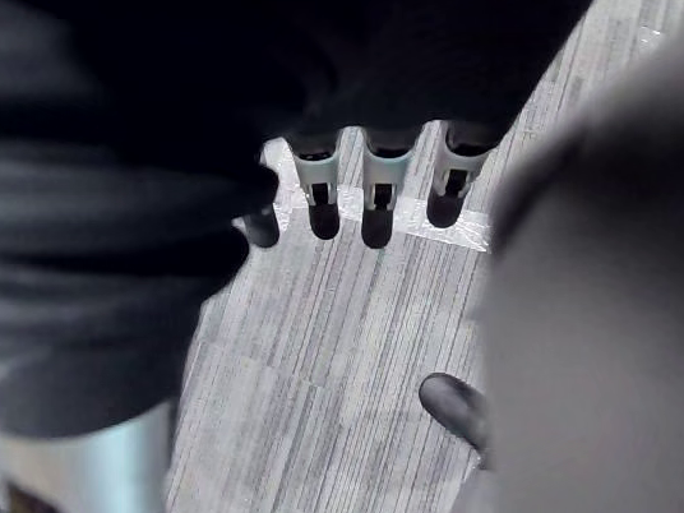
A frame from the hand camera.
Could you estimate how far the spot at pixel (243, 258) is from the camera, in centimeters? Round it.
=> 7 centimeters
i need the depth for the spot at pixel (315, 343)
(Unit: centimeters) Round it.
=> 65 centimeters
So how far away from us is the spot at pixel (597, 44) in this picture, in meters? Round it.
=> 0.56 meters
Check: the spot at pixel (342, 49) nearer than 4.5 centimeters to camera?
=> no
